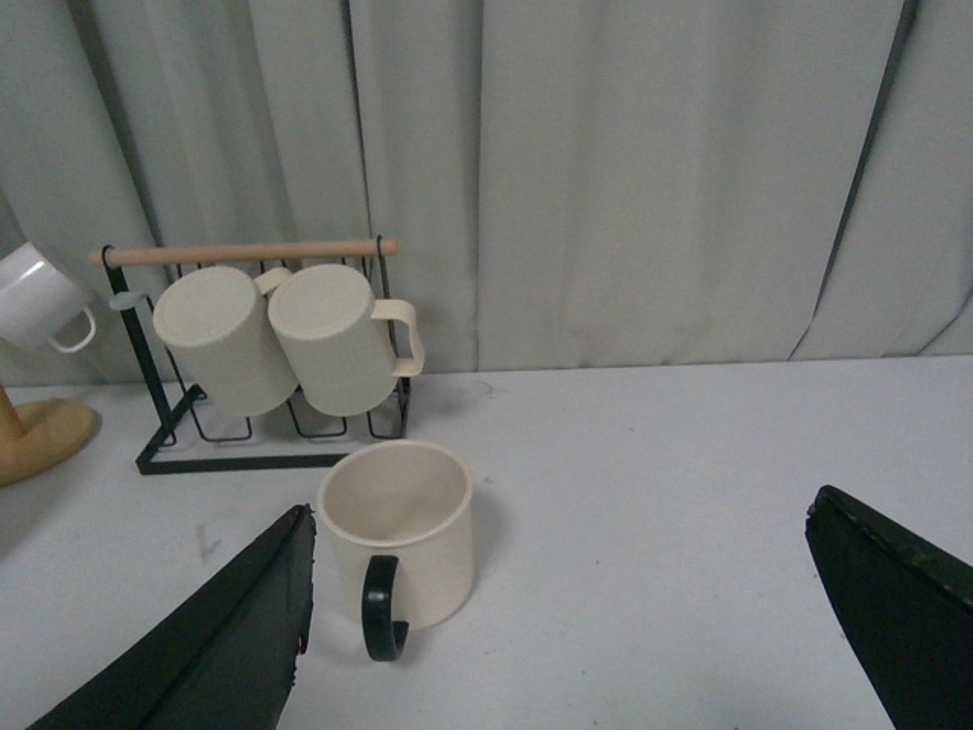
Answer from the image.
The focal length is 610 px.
Is it wrong to say the small white mug seen at (x=210, y=323) isn't to the right of the cup seen at (x=393, y=502)? -> no
If this photo were rotated a quarter turn counterclockwise, would the cup seen at (x=393, y=502) end up below or above the small white mug seen at (x=210, y=323)? -> above
